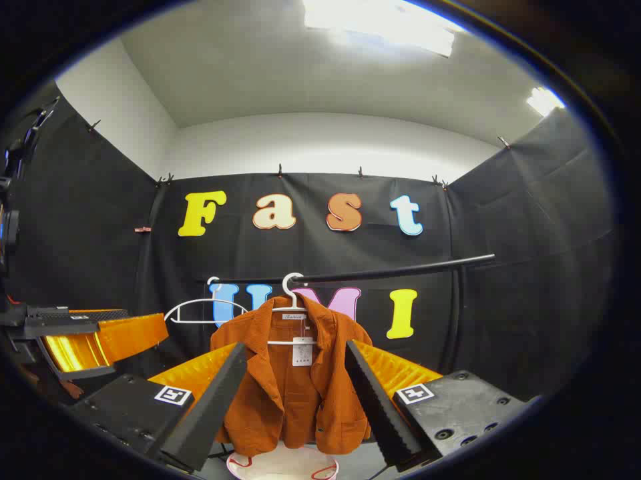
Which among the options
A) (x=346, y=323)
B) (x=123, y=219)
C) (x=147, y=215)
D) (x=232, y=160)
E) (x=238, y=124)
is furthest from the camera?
(x=238, y=124)

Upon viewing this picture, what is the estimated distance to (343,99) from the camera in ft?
5.741

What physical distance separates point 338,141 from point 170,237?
1589 mm

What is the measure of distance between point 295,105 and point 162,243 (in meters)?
1.916

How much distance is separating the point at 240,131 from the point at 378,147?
1303mm

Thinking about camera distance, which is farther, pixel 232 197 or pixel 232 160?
pixel 232 160

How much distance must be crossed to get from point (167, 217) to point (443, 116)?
301.4cm

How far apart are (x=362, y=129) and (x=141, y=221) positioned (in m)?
2.057

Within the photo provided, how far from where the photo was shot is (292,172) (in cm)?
122.2

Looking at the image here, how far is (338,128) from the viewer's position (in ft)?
5.938

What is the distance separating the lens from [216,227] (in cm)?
102.9

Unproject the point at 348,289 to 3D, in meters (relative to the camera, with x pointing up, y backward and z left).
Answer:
(-0.266, -1.001, -0.137)

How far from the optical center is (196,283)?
922 mm

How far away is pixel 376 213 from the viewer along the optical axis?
117.9 cm

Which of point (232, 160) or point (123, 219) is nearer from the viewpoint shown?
point (123, 219)

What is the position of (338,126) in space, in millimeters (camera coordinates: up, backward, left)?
(1262, -1824, -214)

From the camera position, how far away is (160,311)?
83.2 cm

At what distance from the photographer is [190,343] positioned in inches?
32.18

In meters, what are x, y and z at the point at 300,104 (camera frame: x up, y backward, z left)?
(1.586, -1.778, 0.156)

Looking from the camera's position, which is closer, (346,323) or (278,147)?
(346,323)

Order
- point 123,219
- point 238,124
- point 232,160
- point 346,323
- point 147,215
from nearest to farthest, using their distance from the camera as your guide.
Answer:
point 346,323 → point 123,219 → point 147,215 → point 232,160 → point 238,124

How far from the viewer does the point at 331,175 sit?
4.077 feet

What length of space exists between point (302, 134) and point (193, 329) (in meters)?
1.901
